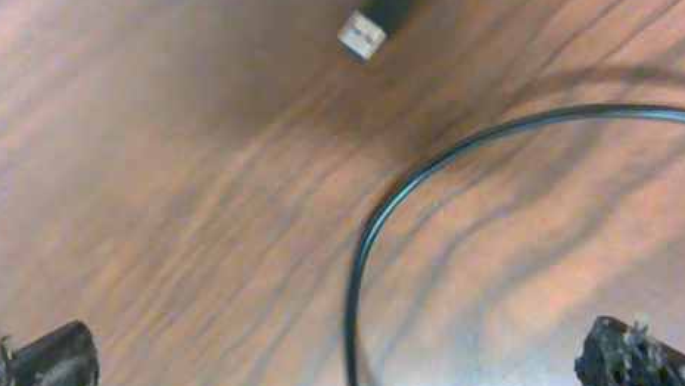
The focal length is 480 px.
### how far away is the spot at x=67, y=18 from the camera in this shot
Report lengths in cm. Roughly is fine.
22 cm.

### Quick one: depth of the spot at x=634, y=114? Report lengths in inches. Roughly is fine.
It's 7 in away.

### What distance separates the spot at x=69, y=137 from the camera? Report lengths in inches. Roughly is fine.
Approximately 8 in.

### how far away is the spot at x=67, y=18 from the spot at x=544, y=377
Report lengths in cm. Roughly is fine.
Close to 25 cm.

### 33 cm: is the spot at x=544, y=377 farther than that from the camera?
No

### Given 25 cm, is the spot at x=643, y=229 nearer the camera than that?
Yes

